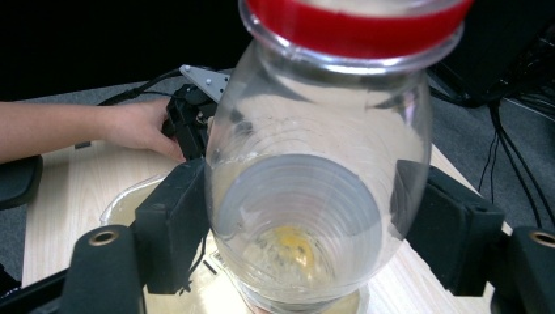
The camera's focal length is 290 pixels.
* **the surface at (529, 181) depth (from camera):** 1.287m
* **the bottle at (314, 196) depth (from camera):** 0.064m
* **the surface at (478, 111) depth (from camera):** 1.541m
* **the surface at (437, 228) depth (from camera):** 0.077m
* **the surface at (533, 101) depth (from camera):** 1.635m
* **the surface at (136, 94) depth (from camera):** 0.380m
